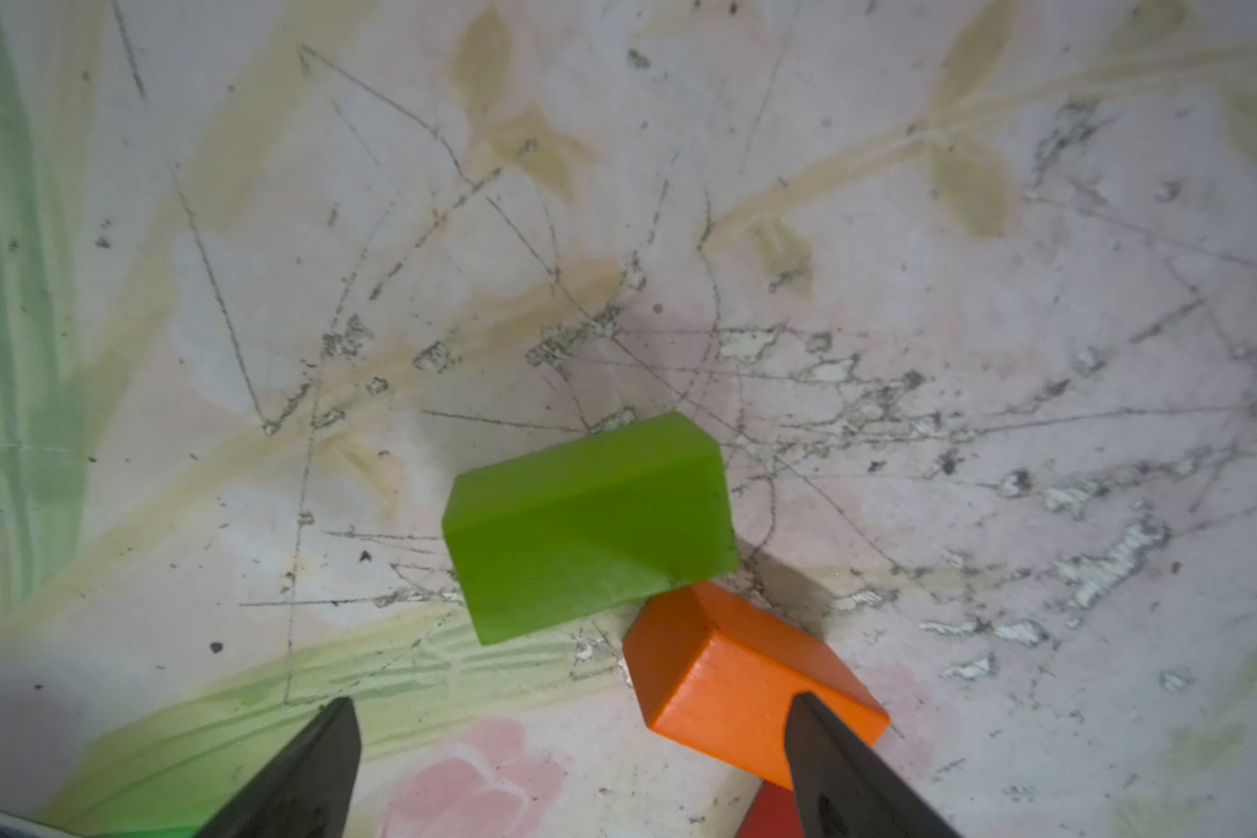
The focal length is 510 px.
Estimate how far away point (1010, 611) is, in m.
0.163
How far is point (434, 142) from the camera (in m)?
0.110
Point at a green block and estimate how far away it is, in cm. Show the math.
Location: (595, 523)
Opposite edges: (453, 566), (725, 484)
Size in the image = √((725 − 453)² + (566 − 484)²) = 284 px
Real size ≈ 6.0 cm
Distance = focal length × real size / size in the image = 510 × 6.0 / 284 = 10.8 cm
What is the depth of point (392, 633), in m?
0.140
